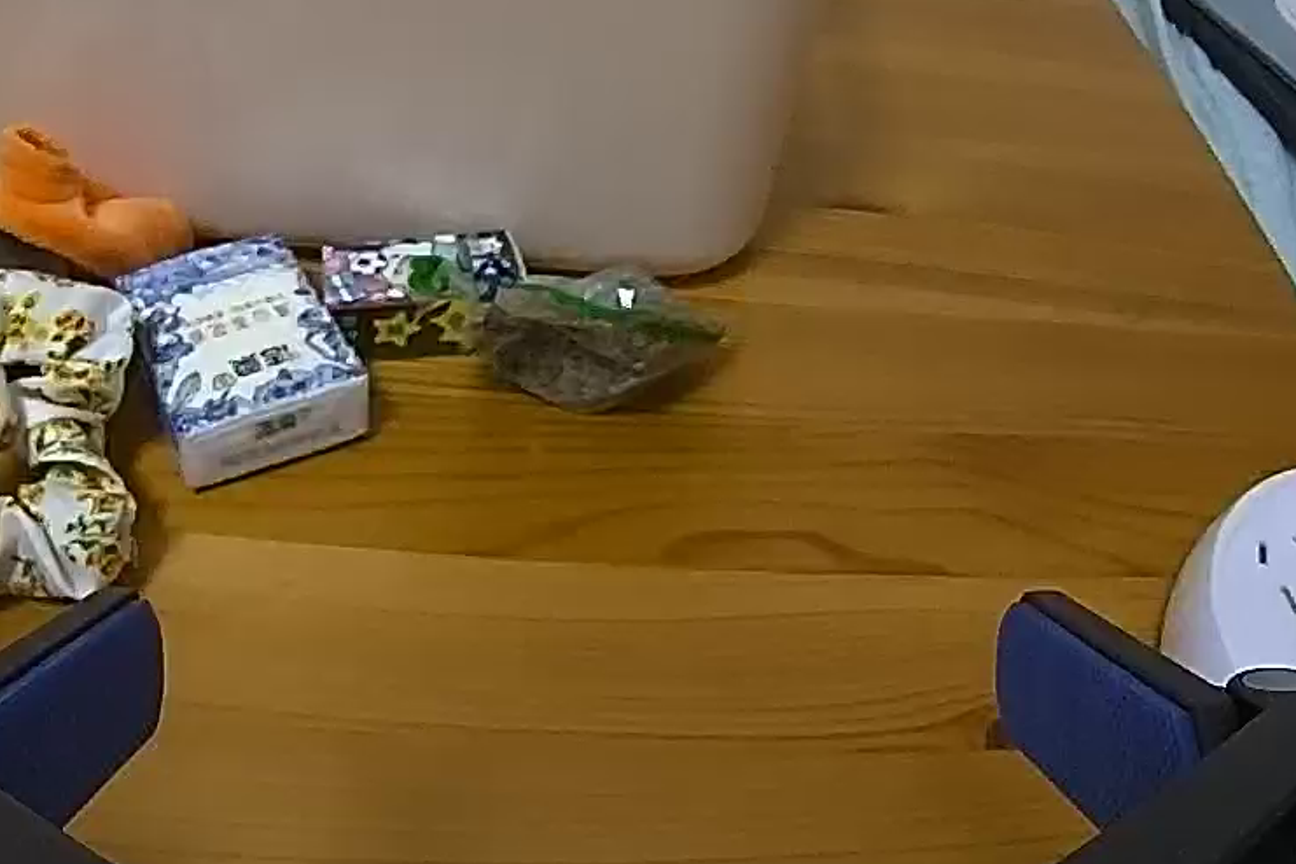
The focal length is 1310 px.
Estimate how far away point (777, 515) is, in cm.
31.0
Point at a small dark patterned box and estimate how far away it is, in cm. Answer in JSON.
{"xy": [424, 280], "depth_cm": 32.7}
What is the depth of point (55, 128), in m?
0.33
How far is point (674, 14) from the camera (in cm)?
30.2
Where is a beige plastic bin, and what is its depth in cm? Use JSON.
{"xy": [327, 0], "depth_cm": 29.8}
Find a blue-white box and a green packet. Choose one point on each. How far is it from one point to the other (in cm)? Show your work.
Blue-white box: at (252, 380), depth ≈ 29.7 cm
Green packet: at (599, 341), depth ≈ 30.3 cm
Difference across the image ≈ 8.1 cm
Depth difference = 30.3 - 29.7 = 0.6 cm
Total distance = √(difference across the image² + depth difference²) = √(8.1² + 0.6²) = 8.1 cm
